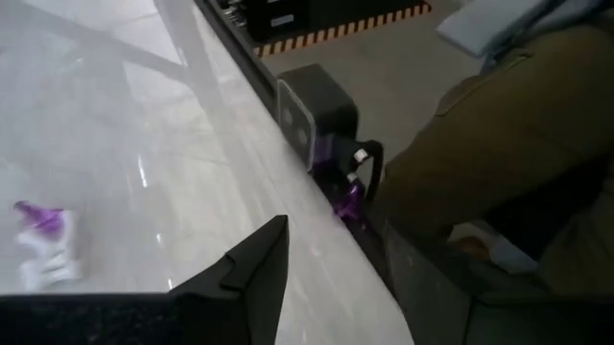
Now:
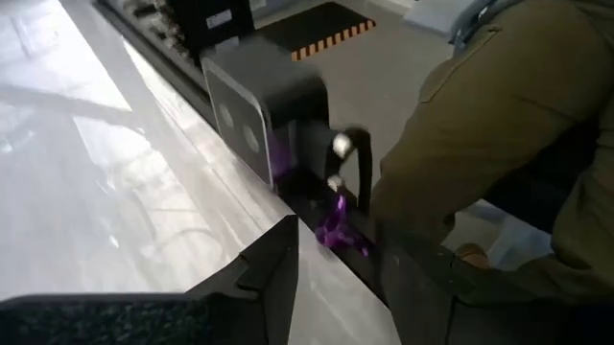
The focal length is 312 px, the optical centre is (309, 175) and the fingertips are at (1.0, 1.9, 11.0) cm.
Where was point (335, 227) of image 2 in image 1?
[346, 205]
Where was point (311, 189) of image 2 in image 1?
[335, 177]
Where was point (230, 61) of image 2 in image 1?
[298, 84]
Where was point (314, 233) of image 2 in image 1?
[332, 207]
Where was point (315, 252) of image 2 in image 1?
[327, 219]
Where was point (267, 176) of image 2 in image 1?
[307, 163]
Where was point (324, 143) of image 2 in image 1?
[349, 151]
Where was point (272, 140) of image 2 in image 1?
[317, 142]
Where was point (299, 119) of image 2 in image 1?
[336, 132]
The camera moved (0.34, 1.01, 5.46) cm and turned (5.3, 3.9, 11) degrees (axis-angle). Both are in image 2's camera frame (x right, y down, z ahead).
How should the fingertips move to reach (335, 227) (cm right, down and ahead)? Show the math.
Same point in image 1: (346, 205)
Lens distortion: small
Corrected for the turn = (346, 205) rotated by (-5.3, -3.9, -11) degrees = (333, 228)
Disparity in x = 333 - 335 = -2 px, too small to triangulate
Estimated depth ~ 11.5 cm
Right of the camera = (x - centre x) * depth / focal length = (335 - 309) * 11.5 / 312 = 1.0 cm
Down from the camera = (y - centre y) * depth / focal length = (227 - 175) * 11.5 / 312 = 1.9 cm
From the fingertips = (right, down, depth) - fingertips = (1.0, 1.9, 11.5) - (1.0, 1.9, 11.0) = (0.0, 0.0, 0.5) cm
Between the fingers? maybe
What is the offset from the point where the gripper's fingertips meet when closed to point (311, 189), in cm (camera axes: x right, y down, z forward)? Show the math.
Same point in image 1: (335, 177)
Lens distortion: small
Corrected for the turn = (335, 177) rotated by (-5.3, -3.9, -11) degrees = (317, 203)
Disparity in y = 203 - 189 = 14 px
Pixels from centre = 203 - 175 = 28 px
Depth = (focal length * move down - pixels from centre * move ahead) / disparity = (312 * 1.01 - 28 * 5.46) / 14 = (315.12 - 152.88) / 14 = 162.24 / 14 = 11.6 cm
Right of the camera = (x - centre x) * depth / focal length = (311 - 309) * 11.6 / 312 = 0.1 cm
Down from the camera = (y - centre y) * depth / focal length = (189 - 175) * 11.6 / 312 = 0.5 cm
From the fingertips = (right, down, depth) - fingertips = (0.1, 0.5, 11.6) - (1.0, 1.9, 11.0) = (-0.9, -1.4, 0.6) cm
Between the fingers? maybe
